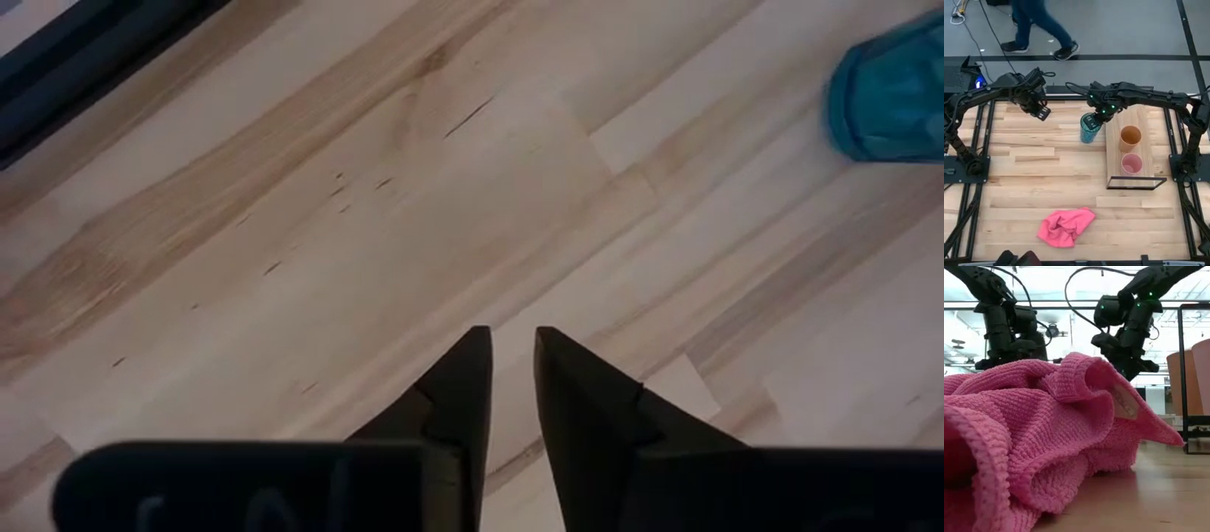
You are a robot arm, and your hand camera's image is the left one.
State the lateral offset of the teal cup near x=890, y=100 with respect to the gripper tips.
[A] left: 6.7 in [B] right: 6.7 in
[B] right: 6.7 in
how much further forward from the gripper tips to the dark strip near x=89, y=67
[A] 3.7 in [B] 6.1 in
[A] 3.7 in
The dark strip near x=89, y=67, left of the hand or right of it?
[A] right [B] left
[B] left
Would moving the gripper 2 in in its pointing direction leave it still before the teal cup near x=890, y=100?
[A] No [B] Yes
[B] Yes
